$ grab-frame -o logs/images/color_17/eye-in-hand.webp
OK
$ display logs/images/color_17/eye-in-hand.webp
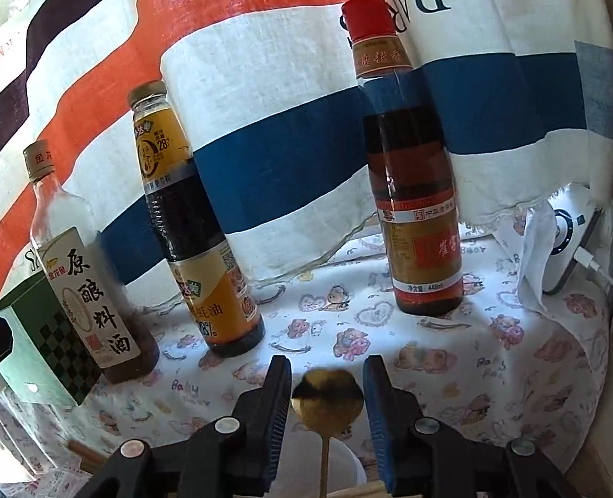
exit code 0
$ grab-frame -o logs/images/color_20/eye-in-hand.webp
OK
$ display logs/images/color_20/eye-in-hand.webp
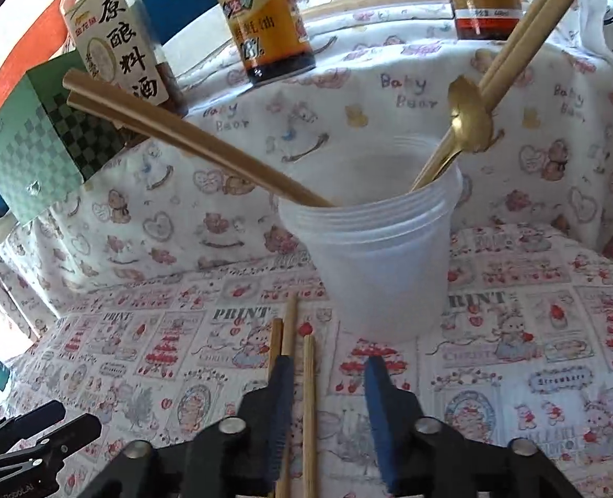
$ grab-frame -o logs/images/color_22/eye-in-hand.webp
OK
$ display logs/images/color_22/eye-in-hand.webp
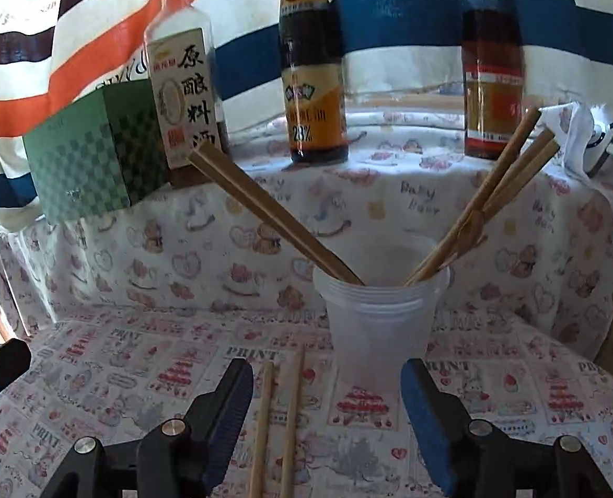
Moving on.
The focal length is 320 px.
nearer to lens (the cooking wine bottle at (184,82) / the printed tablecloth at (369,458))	The printed tablecloth
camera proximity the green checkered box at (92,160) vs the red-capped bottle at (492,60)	The red-capped bottle
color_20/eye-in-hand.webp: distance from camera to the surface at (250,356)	21.8 centimetres
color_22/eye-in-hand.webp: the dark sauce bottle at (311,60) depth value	26.3 centimetres
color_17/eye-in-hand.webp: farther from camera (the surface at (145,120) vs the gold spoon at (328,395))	The surface at (145,120)
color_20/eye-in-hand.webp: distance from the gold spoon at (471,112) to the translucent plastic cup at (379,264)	8.0 centimetres
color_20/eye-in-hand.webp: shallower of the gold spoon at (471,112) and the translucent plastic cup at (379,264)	The gold spoon
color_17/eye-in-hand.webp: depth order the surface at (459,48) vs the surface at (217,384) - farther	The surface at (217,384)
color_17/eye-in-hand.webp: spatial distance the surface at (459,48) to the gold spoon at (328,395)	20.4 centimetres
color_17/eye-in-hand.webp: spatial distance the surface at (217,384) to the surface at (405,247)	19.1 centimetres
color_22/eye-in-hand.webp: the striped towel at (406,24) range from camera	22.3 centimetres
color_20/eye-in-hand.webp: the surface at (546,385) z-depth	12.9 centimetres
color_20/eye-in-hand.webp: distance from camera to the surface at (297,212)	14.6 centimetres
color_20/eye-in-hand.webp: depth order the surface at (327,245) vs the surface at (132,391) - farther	The surface at (132,391)
